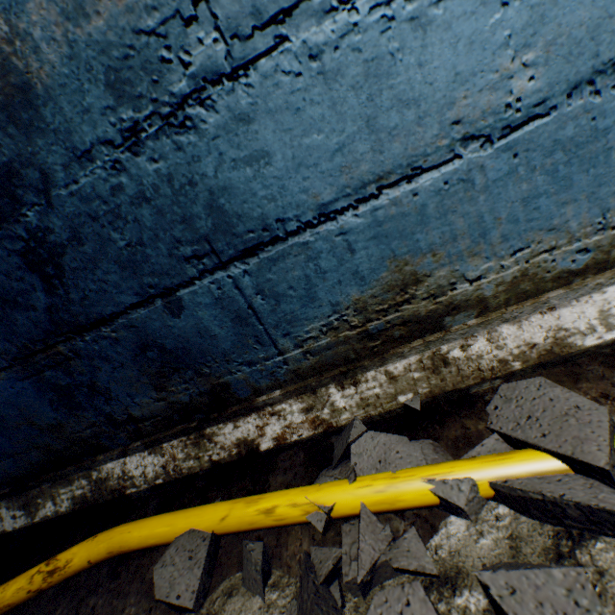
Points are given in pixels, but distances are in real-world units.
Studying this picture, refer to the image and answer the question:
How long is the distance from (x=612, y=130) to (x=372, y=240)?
1.73ft

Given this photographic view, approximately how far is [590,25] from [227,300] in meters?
0.92

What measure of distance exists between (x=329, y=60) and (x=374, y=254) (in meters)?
0.40

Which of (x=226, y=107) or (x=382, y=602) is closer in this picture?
(x=382, y=602)

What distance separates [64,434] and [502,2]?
1.66 metres

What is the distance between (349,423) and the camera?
93 centimetres

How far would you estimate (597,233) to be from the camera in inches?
29.4

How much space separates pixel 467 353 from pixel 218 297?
71 cm

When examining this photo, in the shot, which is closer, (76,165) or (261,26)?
(261,26)

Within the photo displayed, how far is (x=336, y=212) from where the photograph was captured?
717mm

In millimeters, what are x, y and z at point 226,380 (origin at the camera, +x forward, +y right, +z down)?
(978, -258, 231)

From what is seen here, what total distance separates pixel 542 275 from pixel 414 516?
678mm

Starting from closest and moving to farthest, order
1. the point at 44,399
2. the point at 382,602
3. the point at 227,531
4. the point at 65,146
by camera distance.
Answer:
the point at 382,602, the point at 65,146, the point at 227,531, the point at 44,399

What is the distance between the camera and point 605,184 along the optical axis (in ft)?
2.26

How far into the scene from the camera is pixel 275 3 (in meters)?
0.54

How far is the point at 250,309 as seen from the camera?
0.85 metres

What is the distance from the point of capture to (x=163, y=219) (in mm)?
721

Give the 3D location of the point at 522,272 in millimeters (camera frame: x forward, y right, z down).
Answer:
(797, 557, -91)

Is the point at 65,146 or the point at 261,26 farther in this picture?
the point at 65,146

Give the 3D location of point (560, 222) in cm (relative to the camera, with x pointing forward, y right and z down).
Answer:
(73, 60, -20)

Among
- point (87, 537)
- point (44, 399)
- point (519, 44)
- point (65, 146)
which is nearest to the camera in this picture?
point (519, 44)

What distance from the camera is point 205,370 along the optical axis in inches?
37.7

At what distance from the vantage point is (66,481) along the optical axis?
1.20m
